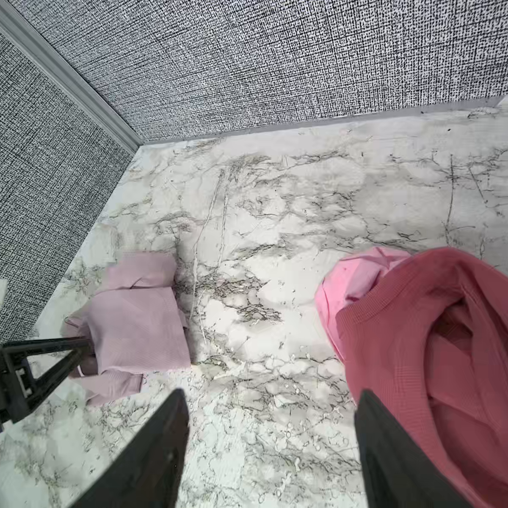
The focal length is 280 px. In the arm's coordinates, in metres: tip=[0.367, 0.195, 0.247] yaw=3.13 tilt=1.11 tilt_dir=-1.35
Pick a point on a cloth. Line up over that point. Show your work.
Cloth: pixel (137, 320)
Going straight down, the gripper lands at: (372, 433)
Offset right in the picture ≈ -0.271 m
Offset up in the picture ≈ 0.124 m
Picture right, in the arm's axes = (cos(yaw), sin(yaw)) = (cos(3.13), sin(3.13)) = (-1.000, 0.012)
Picture up, in the arm's axes = (-sin(yaw), cos(yaw)) = (-0.012, -1.000)
Move = offset right × picture right + offset up × picture up = -0.271 × (-1.000, 0.012) + 0.124 × (-0.012, -1.000) = (0.270, -0.127) m
Goal = tip + move = (0.367, 0.195) + (0.270, -0.127) = (0.637, 0.068) m
Distance to move = √(0.270² + (-0.127)²) = 0.298 m
Lined up already (within 0.02 m)? 0.298 ≥ 0.02, so no
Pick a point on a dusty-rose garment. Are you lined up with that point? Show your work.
Dusty-rose garment: pixel (472, 352)
Going straight down, the gripper lands at: (372, 433)
Offset right in the picture ≈ 0.086 m
Offset up in the picture ≈ 0.038 m
Picture right, in the arm's axes = (cos(yaw), sin(yaw)) = (cos(3.13), sin(3.13)) = (-1.000, 0.012)
Picture up, in the arm's axes = (-sin(yaw), cos(yaw)) = (-0.012, -1.000)
Move = offset right × picture right + offset up × picture up = 0.086 × (-1.000, 0.012) + 0.038 × (-0.012, -1.000) = (-0.086, -0.037) m
Goal = tip + move = (0.367, 0.195) + (-0.086, -0.037) = (0.281, 0.158) m
Distance to move = √((-0.086)² + (-0.037)²) = 0.094 m
Lined up (within 0.02 m)? 0.094 ≥ 0.02, so no
